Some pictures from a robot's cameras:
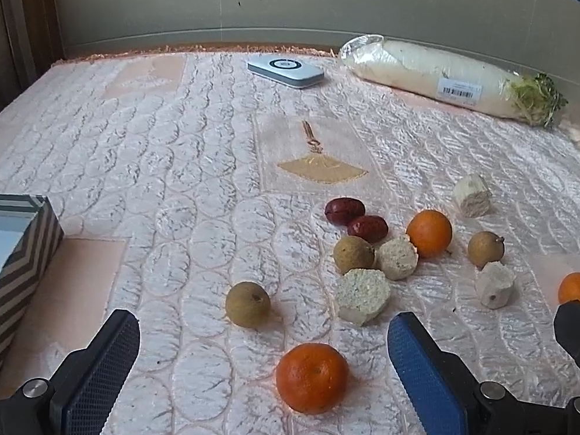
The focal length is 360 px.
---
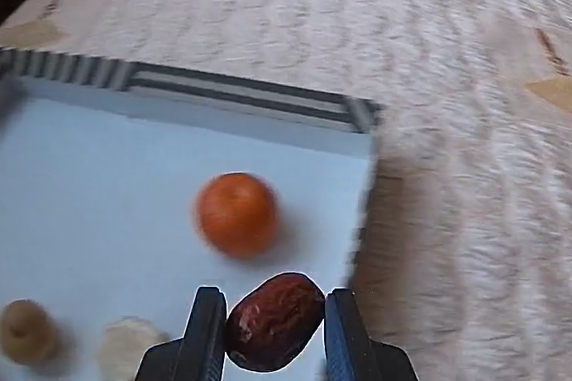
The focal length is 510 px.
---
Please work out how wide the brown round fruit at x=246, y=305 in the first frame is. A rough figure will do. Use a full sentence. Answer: The brown round fruit at x=246, y=305 in the first frame measures 24 millimeters across.
